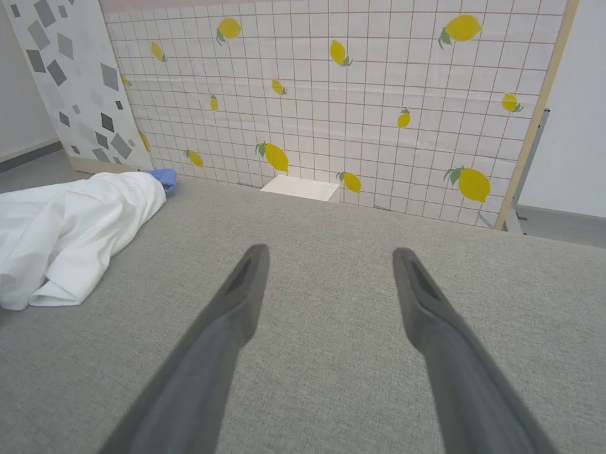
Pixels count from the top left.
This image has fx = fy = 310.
Less than 30 centimetres between the lens and pixel 428,72? Answer: no
Is pixel 194,351 farther from the camera than pixel 401,52? Answer: no
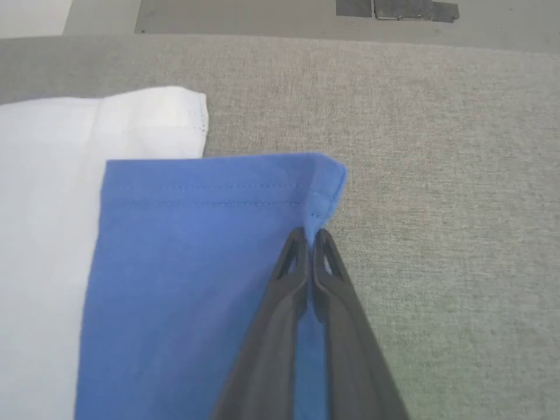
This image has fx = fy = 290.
Less than 7.7 centimetres between the lens and pixel 497,236? Answer: no
Is pixel 478,258 farther from the camera than pixel 356,20? Answer: no
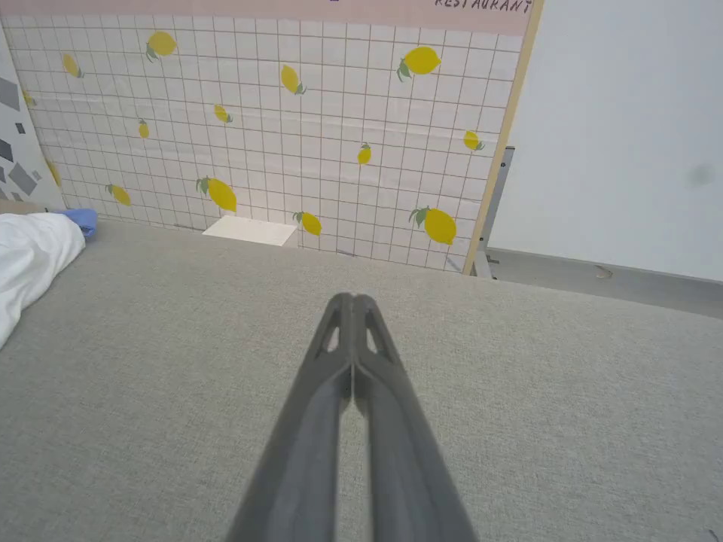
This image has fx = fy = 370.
Less than 40 centimetres between the lens and pixel 506,86? Answer: no
Is pixel 523,328 farther from the camera than pixel 212,248? Answer: no
